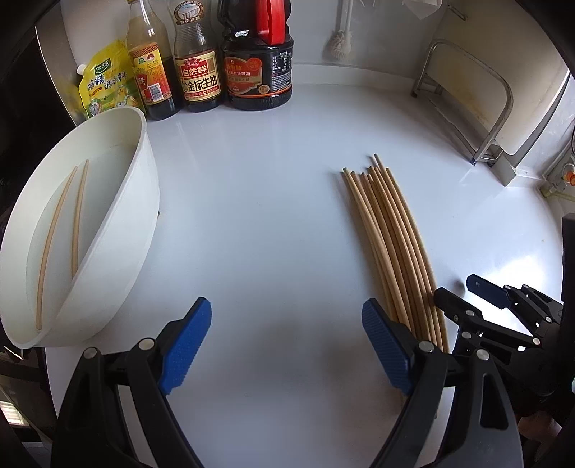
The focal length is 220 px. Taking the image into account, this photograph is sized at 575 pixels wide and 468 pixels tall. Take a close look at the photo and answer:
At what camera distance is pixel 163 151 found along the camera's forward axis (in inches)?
9.51

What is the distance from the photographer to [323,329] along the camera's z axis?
0.156 meters

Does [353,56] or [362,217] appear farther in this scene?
[353,56]

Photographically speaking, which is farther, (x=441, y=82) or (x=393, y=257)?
(x=441, y=82)

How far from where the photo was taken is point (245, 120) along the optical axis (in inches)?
10.51

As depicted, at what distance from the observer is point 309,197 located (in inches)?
8.20

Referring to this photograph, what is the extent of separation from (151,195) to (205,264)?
0.077 metres

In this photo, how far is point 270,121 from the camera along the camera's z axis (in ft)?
0.871

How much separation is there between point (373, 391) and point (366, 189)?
0.621 feet

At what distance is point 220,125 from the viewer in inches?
10.34

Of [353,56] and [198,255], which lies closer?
[198,255]

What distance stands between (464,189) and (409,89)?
0.278 m

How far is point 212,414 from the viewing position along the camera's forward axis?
0.122 metres

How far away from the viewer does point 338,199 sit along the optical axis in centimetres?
20.8

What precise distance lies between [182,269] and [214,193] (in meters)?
0.082

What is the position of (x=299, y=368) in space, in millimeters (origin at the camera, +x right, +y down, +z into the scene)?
(9, 93, 142)

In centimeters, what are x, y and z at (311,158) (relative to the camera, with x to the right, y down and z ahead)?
(2.8, -9.3, 23.4)

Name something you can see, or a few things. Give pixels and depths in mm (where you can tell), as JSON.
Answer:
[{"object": "yellow seasoning pouch", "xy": [104, 83]}, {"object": "white holder", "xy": [119, 230], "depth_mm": 115}, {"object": "metal rack", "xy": [478, 101]}]
